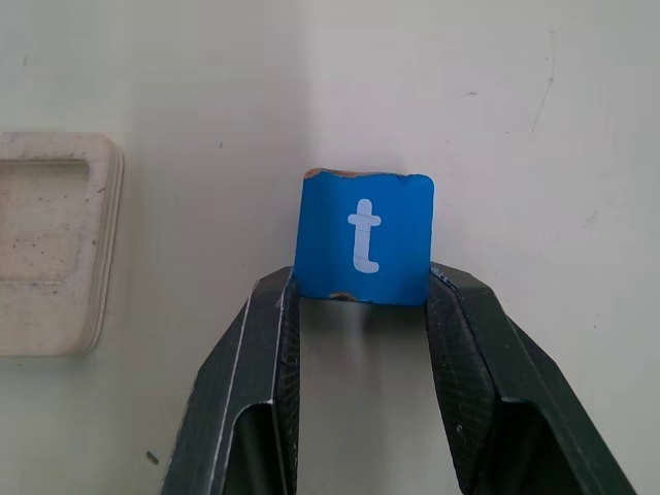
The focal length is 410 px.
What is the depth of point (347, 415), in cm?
9.6
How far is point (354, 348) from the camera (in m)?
0.102
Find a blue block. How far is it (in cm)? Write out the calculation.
Location: (363, 250)
Edge pixels: (298, 233), (430, 241)
Apparent size = √((430 − 298)² + (241 − 233)²) = 132 px
Actual size ≈ 3.1 cm
Distance from the camera = focal length × actual size / apparent size = 410 × 3.1 / 132 = 9.6 cm
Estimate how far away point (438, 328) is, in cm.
8.5
